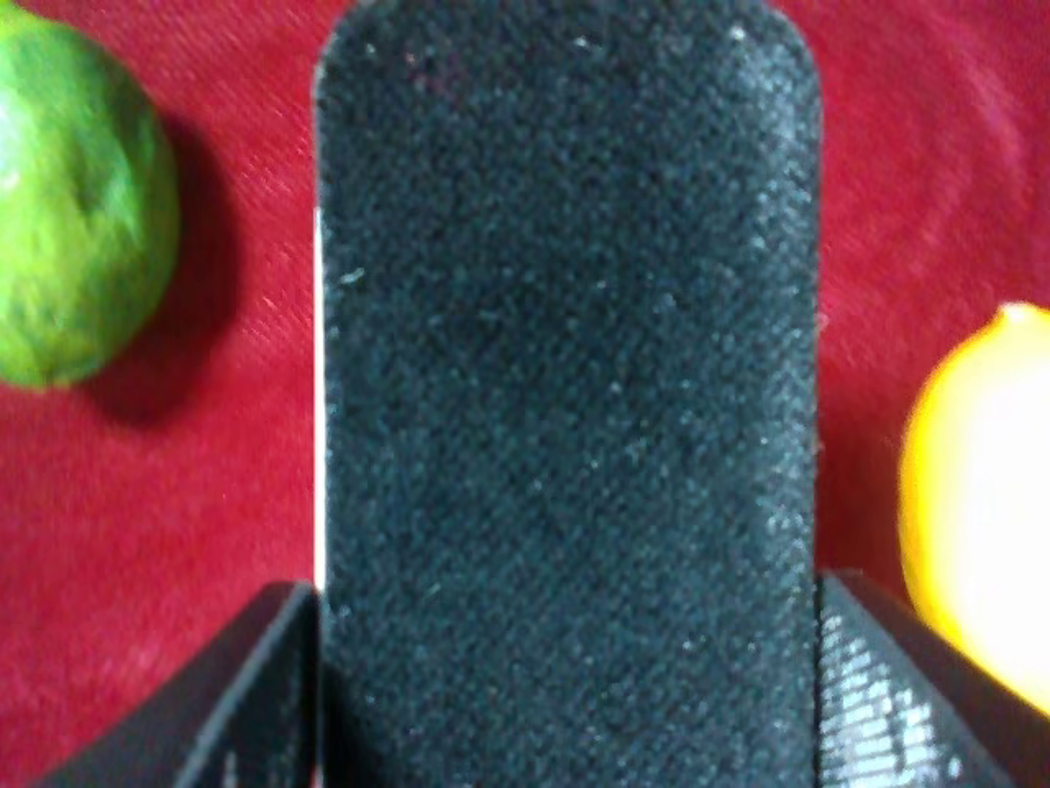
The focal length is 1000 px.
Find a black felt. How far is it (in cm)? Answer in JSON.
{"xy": [570, 189], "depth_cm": 9.7}
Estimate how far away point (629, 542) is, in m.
0.099
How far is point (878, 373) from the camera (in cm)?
23.6
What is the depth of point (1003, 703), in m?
0.078
